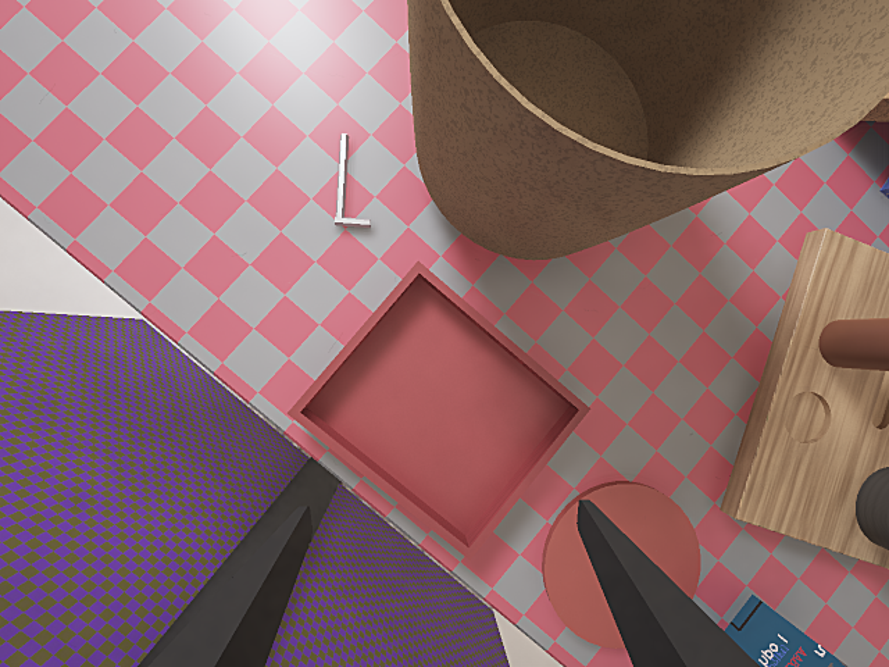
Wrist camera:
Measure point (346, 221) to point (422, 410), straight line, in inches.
Roughly 4.0 inches.
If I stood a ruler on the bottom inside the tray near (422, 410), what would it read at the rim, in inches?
Roughly 0.4 inches.
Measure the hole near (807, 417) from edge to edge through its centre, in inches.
Roughly 1.1 inches.
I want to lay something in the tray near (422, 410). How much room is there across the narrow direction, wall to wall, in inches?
Roughly 3.3 inches.
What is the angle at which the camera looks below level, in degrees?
Roughly 85°.
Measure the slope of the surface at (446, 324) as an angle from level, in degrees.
Roughly 0°.
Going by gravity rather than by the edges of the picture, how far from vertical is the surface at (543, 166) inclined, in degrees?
Roughly 0°.
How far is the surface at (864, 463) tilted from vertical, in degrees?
Roughly 90°.
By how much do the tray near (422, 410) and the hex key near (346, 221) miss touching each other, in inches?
Roughly 1.2 inches.
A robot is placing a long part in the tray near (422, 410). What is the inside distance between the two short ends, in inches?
Roughly 4.0 inches.
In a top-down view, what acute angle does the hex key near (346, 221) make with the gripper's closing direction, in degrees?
Roughly 86°.
